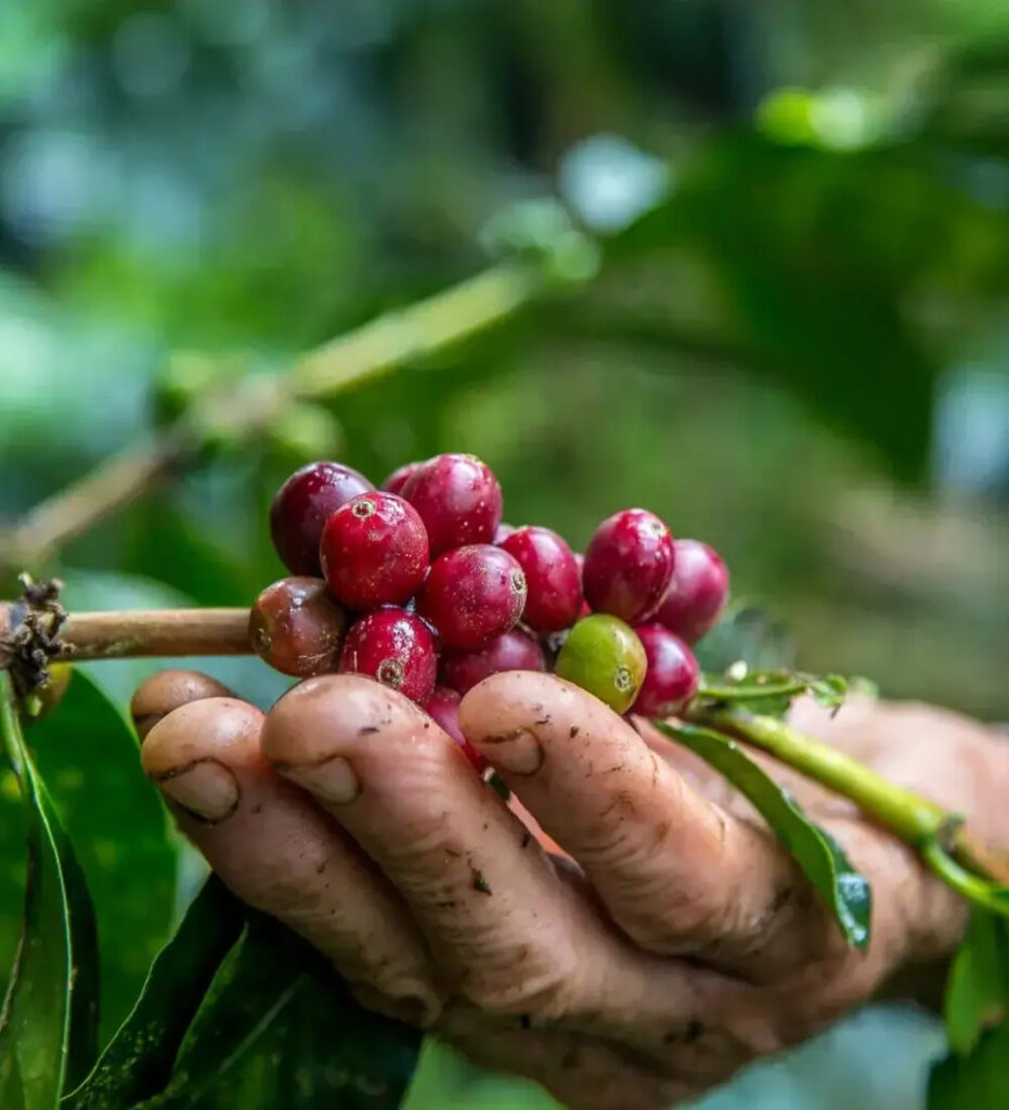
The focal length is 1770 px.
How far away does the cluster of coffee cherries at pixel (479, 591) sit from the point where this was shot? 8.9 inches.
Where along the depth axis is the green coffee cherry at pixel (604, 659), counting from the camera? 9.1 inches.
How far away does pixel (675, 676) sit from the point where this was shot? 9.7 inches.
